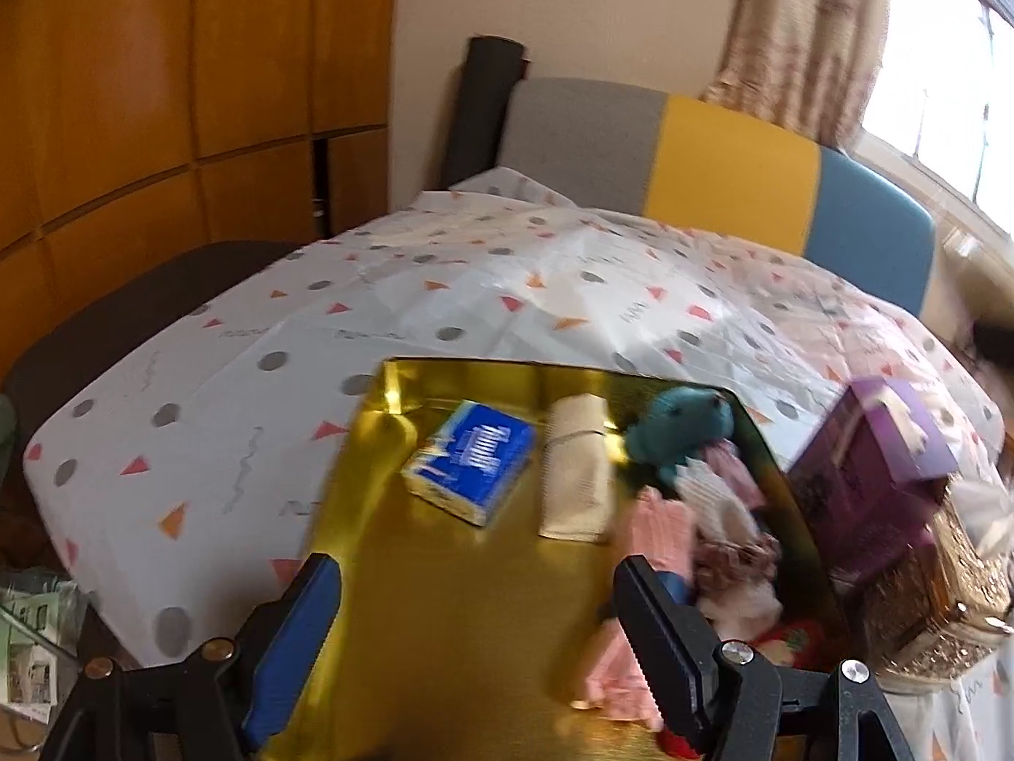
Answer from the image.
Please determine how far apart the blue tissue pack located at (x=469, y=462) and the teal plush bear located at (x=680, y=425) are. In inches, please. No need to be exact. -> 6
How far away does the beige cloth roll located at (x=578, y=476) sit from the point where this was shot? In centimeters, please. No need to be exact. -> 26
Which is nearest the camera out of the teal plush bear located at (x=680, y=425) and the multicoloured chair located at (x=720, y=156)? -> teal plush bear
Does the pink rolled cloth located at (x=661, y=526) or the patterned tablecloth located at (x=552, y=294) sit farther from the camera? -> patterned tablecloth
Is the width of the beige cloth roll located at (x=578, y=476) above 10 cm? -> No.
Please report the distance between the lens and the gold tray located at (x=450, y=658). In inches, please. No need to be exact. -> 8
